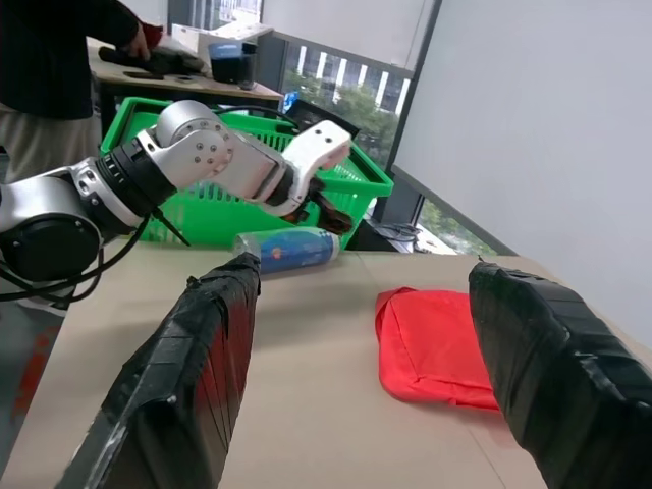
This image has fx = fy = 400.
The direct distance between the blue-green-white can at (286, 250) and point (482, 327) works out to 0.458 metres.
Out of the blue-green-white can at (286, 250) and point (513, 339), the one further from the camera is the blue-green-white can at (286, 250).
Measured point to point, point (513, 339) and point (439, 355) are 0.372 metres apart.
